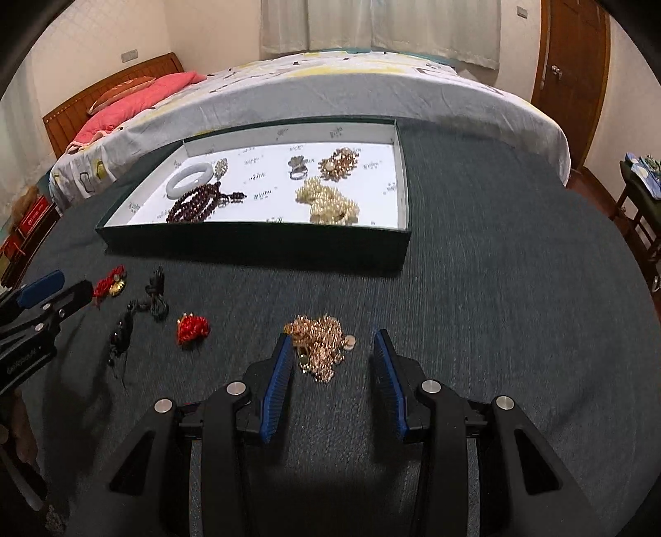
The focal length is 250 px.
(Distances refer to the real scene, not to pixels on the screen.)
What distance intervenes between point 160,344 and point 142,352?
0.019 m

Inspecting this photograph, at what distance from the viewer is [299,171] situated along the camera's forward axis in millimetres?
255

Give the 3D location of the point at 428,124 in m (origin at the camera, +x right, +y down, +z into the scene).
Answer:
(0.169, -0.272, 0.370)

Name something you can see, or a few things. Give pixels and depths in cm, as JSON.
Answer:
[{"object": "dark green box", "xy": [256, 246], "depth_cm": 17.3}, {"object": "cloth-covered table", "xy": [517, 289], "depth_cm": 15.2}, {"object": "gold brooch", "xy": [339, 164], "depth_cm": 24.0}]

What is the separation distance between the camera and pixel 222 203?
233mm

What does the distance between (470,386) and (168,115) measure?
77.5 cm

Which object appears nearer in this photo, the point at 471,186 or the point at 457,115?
the point at 471,186

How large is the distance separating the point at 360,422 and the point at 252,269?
0.415ft

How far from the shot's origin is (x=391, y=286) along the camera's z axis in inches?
6.40

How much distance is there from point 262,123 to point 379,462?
1.240 feet

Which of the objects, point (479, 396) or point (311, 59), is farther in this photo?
point (311, 59)

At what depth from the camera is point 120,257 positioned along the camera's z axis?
20.5 centimetres

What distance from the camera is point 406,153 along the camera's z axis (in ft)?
0.939

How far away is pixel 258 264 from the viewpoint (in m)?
0.181

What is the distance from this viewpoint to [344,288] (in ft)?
0.539

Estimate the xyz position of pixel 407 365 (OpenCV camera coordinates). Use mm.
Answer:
(29, 34, 92)

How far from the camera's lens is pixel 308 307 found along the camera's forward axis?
157 millimetres
